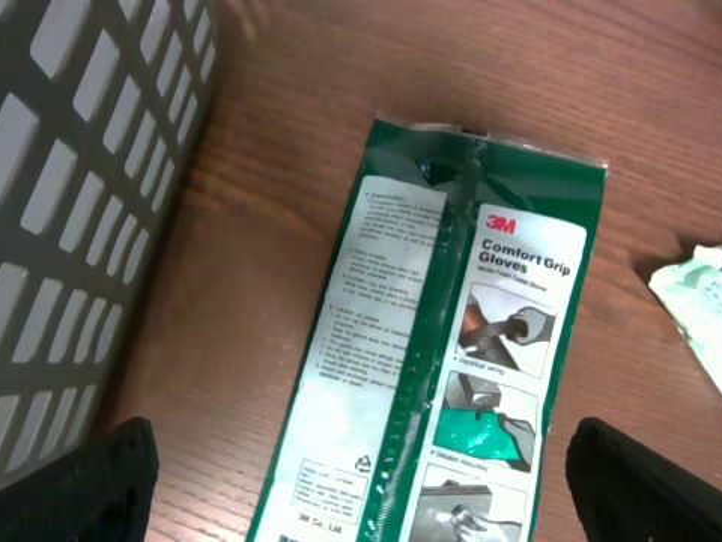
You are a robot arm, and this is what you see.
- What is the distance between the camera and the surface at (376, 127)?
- 30.0 centimetres or so.
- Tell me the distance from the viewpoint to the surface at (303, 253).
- I'd say 28.1 centimetres.
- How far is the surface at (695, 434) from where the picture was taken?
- Approximately 27.4 centimetres.
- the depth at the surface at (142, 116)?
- The surface at (142, 116) sits about 18.0 centimetres away.
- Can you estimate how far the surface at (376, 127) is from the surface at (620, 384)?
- Estimated: 20.7 centimetres.
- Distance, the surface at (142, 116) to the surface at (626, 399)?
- My estimate is 28.3 centimetres.
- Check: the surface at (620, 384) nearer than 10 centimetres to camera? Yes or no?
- No.
